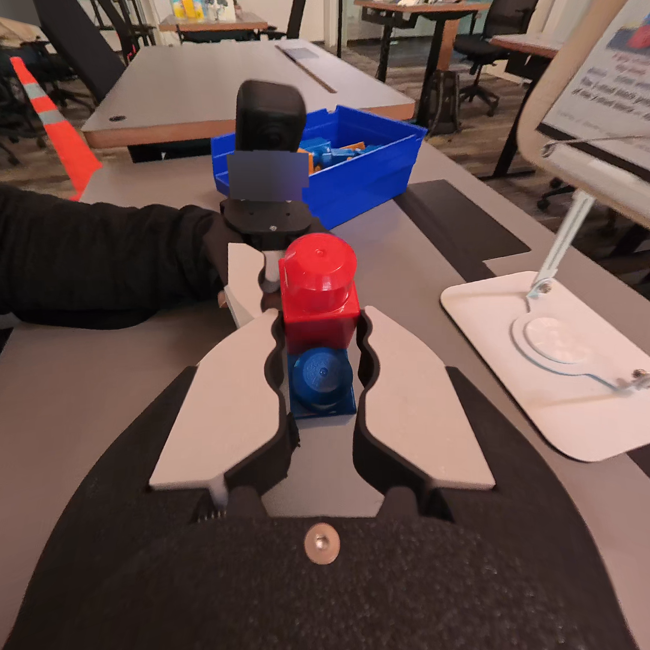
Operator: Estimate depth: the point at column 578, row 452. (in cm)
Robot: 25.4cm
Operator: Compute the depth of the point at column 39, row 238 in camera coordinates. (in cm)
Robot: 31.3cm
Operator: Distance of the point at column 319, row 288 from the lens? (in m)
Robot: 0.106m
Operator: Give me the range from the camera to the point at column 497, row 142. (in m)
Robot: 2.780m
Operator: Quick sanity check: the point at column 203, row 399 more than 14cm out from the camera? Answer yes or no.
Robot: no
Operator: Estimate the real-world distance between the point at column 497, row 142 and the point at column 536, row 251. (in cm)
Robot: 304.0cm
